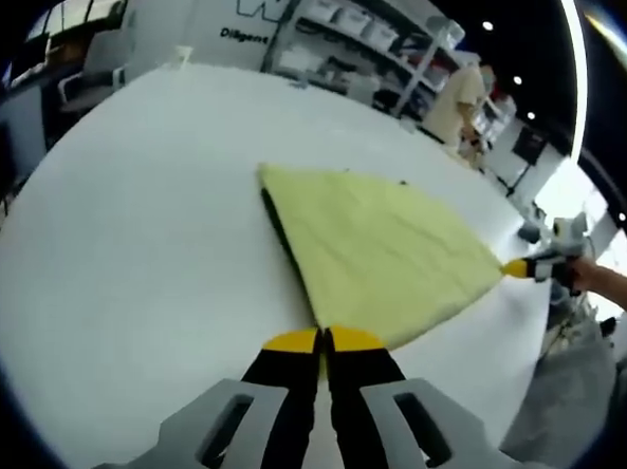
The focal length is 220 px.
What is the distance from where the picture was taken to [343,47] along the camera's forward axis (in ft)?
6.487

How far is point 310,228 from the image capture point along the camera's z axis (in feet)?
0.661

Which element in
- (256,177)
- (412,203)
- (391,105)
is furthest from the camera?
(391,105)

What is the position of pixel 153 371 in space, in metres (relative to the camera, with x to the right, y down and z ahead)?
(-0.091, 0.078, 0.086)

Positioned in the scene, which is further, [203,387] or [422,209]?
[422,209]

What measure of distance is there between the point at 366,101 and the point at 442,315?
2.143m

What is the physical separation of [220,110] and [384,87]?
306.7 cm

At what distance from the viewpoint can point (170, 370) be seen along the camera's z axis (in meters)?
0.091

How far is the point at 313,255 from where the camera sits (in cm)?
17.8

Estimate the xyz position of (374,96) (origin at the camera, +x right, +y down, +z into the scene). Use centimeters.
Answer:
(69.4, -158.2, 217.8)

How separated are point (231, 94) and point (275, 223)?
40.2 centimetres

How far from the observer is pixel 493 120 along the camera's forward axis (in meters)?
2.871

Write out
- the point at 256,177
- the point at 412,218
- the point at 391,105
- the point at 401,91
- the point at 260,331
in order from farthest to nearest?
the point at 401,91
the point at 391,105
the point at 412,218
the point at 256,177
the point at 260,331

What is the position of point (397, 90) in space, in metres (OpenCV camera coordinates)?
(1.193, -2.082, 2.618)

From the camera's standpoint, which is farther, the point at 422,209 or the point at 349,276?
the point at 422,209

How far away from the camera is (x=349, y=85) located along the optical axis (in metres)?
1.621

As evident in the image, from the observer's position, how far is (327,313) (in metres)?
0.143

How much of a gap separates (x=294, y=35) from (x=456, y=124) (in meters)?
1.912

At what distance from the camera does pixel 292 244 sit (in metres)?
0.179

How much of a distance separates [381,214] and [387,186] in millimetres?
91

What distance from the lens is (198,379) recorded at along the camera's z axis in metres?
0.095

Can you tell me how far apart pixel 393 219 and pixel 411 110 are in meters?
3.067

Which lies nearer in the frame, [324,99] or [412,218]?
[412,218]
